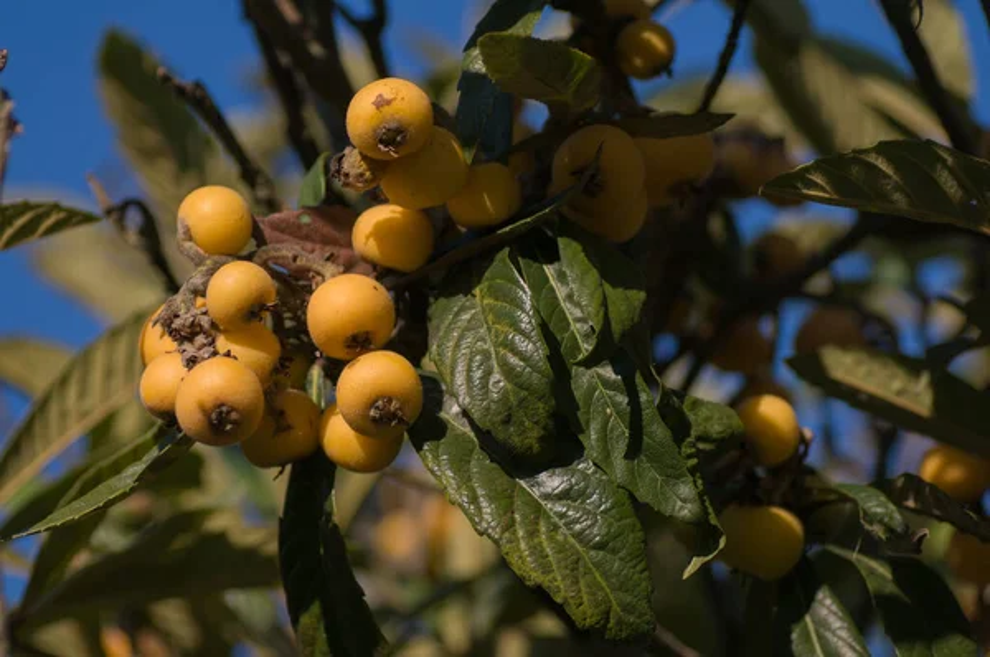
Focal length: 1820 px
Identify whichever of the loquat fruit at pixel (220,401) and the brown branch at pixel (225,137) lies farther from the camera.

The brown branch.

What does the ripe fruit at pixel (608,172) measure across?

1.4 inches.

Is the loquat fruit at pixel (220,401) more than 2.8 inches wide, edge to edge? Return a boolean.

False

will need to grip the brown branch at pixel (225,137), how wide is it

0.3 inches.

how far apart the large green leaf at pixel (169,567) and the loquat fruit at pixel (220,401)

9.9 inches.

